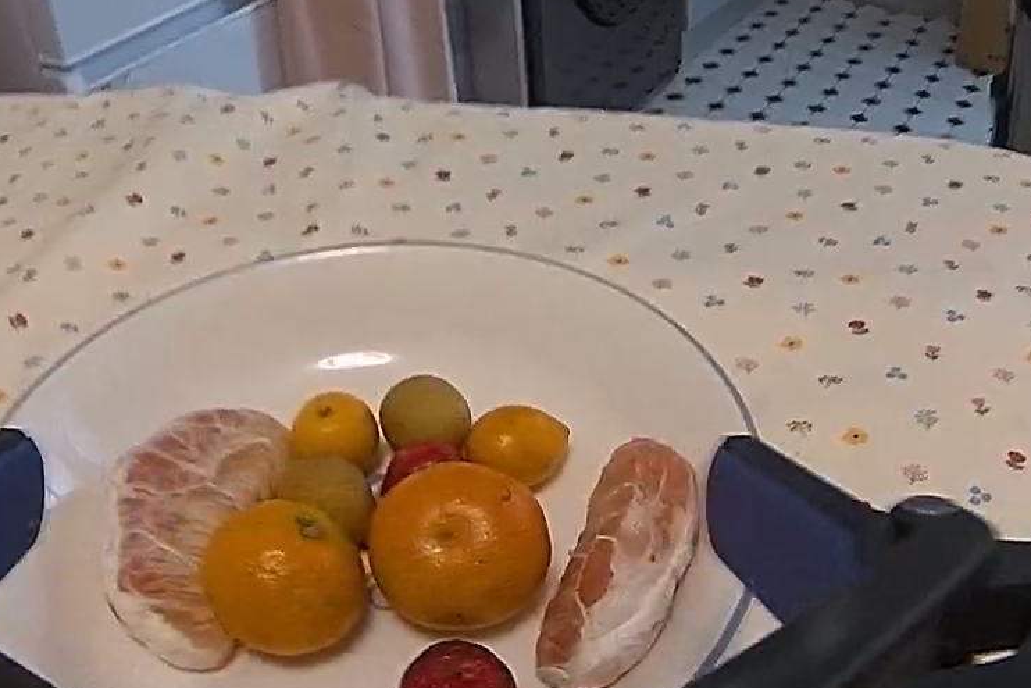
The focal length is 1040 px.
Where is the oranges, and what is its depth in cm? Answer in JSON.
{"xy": [459, 546], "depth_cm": 22.9}
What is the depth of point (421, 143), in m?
0.490
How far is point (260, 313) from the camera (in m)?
0.333
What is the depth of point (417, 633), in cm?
24.6
